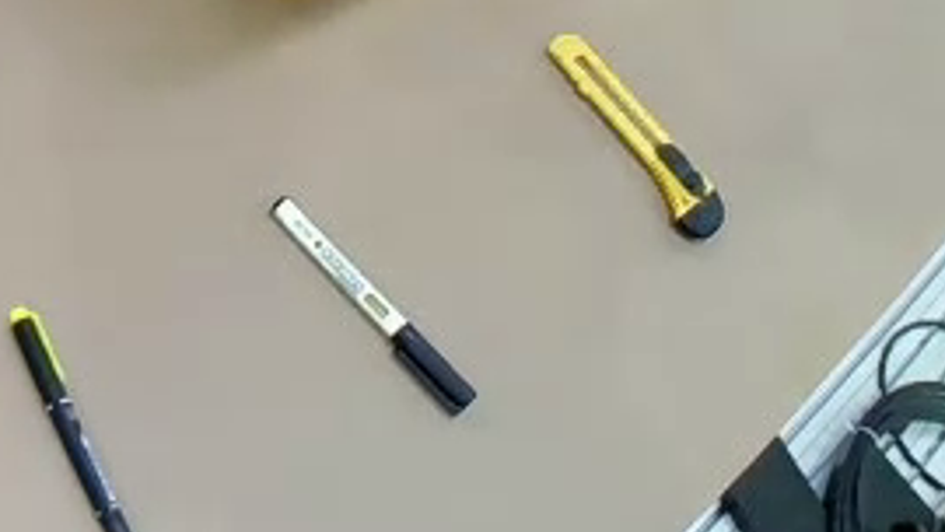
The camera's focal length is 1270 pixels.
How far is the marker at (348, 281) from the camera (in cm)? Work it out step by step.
Real size ≈ 13.7 cm
Edges: (275, 203), (467, 407)
Apparent size = √((467 − 275)² + (407 − 203)²) = 280 px
Depth = focal length × real size ÷ apparent size = 1270 × 13.7 ÷ 280 = 62.1 cm
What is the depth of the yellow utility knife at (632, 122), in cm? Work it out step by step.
Real size ≈ 14.1 cm
Edges: (570, 37), (712, 232)
Apparent size = √((712 − 570)² + (232 − 37)²) = 241 px
Depth = focal length × real size ÷ apparent size = 1270 × 14.1 ÷ 241 = 74.3 cm
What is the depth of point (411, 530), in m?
0.57
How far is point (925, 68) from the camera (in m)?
0.88
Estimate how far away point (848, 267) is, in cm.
75.5
